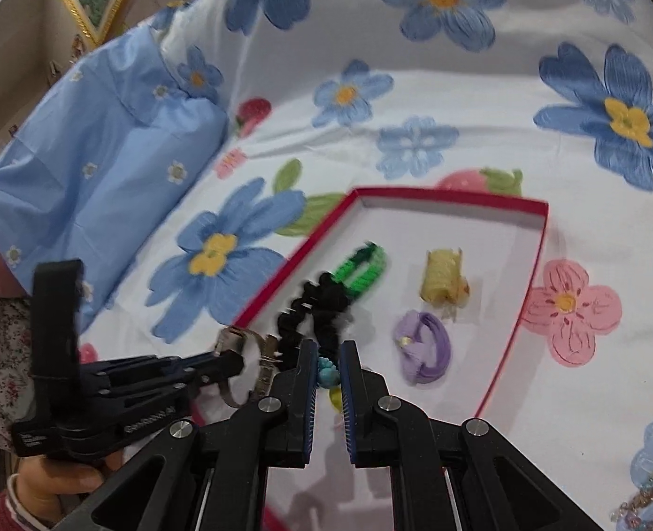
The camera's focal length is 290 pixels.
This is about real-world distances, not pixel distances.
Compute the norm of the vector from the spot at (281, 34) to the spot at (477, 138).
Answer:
around 37.2 centimetres
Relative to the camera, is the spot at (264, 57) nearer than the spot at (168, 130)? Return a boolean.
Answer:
true
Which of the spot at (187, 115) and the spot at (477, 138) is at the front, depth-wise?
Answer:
the spot at (477, 138)
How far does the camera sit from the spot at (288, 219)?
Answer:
around 35.2 centimetres
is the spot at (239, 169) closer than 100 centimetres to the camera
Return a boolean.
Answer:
true
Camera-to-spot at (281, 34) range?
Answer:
around 37.9 centimetres
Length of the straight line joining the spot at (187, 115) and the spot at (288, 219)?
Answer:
around 45.3 centimetres
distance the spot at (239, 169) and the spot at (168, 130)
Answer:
around 23.6 centimetres
